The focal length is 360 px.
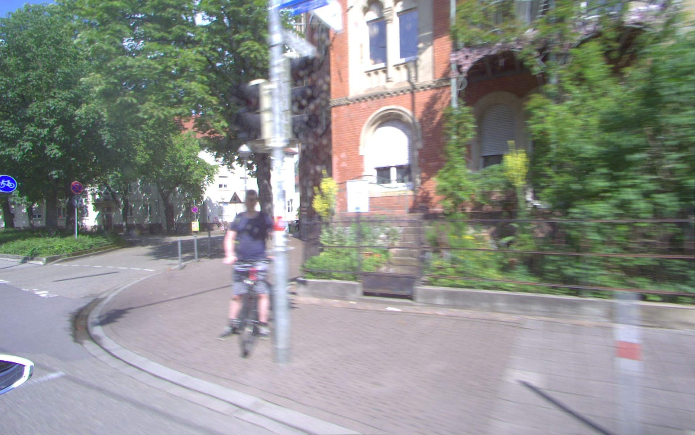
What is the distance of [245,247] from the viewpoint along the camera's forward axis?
438 centimetres

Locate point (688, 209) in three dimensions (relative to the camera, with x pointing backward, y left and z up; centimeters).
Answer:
(-436, -418, 17)

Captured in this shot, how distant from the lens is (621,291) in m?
4.39

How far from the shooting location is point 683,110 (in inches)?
176

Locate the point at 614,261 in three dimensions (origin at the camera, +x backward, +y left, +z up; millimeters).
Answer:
(-4470, -3354, -454)

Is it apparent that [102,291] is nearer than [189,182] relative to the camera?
Yes

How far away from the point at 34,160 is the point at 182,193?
2742cm

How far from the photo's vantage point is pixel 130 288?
821 centimetres

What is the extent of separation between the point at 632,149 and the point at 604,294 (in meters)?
1.79

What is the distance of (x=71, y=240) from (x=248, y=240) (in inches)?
704

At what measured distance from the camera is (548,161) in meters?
7.83

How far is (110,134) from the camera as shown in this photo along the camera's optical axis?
1752cm

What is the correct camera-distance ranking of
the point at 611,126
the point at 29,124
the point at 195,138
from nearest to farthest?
1. the point at 611,126
2. the point at 195,138
3. the point at 29,124

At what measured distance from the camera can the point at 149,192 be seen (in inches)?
1817

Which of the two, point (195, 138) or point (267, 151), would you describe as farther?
point (195, 138)

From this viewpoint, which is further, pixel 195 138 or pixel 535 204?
pixel 195 138

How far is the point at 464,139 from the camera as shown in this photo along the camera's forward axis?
349 inches

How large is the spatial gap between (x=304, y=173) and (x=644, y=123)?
22.4 metres

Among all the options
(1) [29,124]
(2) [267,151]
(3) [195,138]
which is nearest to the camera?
(2) [267,151]

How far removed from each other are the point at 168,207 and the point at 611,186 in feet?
140

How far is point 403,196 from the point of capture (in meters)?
11.5

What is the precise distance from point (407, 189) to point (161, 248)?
15419 mm

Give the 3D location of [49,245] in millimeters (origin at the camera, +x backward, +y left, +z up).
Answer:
(-15522, 13051, -913)
